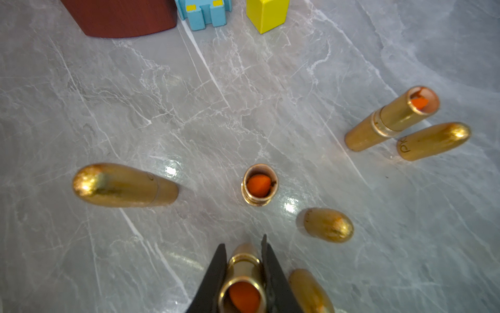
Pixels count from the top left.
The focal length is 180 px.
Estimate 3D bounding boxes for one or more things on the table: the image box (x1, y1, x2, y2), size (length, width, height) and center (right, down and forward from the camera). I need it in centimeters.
- gold lipstick cap: [73, 163, 178, 207]; [1.6, 1.6, 7.2]; [-6.0, 1.9, 10.0] cm
- gold lipstick cap: [304, 208, 354, 243]; [1.7, 1.6, 3.8]; [4.6, 4.0, 11.4] cm

